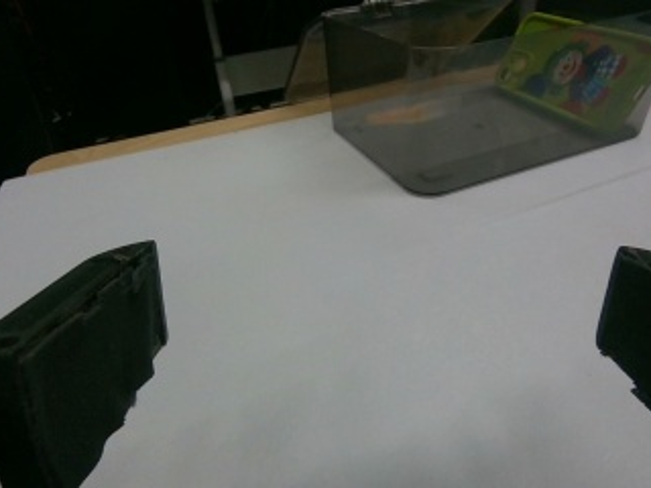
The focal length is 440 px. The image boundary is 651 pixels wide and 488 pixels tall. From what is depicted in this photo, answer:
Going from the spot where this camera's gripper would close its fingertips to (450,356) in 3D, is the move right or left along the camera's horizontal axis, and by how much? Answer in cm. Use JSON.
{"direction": "right", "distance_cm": 4.3}

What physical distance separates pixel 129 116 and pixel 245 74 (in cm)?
45.9

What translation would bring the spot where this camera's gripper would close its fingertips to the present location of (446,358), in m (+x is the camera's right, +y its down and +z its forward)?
(0.041, 0.044, 0.083)

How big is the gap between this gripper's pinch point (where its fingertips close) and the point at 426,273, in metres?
0.138

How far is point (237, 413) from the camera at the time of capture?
185mm

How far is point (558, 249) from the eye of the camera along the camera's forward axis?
251mm

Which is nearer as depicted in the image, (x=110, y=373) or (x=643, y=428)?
(x=110, y=373)

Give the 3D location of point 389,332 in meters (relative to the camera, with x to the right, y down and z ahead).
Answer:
(0.031, 0.043, 0.212)

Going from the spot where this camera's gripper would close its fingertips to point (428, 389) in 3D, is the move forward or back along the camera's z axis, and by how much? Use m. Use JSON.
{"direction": "forward", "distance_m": 0.072}

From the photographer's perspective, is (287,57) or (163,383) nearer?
(163,383)

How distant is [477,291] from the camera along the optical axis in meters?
0.229

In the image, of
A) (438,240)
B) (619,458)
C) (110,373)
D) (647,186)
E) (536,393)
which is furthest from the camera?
(647,186)

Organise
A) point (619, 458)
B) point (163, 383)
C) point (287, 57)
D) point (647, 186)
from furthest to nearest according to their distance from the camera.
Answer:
point (287, 57) > point (647, 186) > point (163, 383) > point (619, 458)

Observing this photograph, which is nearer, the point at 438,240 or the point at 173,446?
the point at 173,446

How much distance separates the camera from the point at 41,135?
123.4cm

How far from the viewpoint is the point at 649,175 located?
12.05 inches

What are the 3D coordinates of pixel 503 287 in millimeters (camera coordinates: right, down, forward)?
(94, 23, 230)

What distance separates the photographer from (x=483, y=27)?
438mm

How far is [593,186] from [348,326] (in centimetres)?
21.2

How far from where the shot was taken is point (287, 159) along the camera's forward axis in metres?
0.372

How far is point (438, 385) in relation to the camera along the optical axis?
0.611 ft

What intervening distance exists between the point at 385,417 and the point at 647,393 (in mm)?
114

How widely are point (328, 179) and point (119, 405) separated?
279mm

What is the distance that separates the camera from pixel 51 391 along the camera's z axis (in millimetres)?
58

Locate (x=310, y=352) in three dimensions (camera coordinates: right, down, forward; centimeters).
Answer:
(-0.7, 5.1, 20.7)

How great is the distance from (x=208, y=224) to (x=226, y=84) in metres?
1.503

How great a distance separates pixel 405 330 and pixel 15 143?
1.367 m
